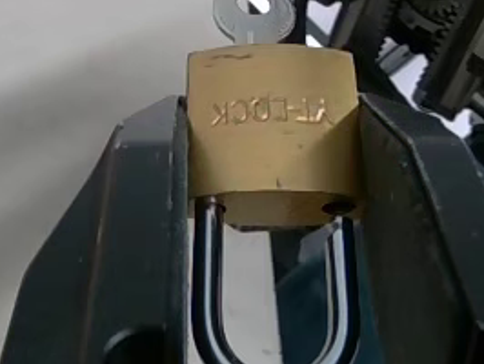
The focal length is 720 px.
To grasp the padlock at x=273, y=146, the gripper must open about 22 mm.
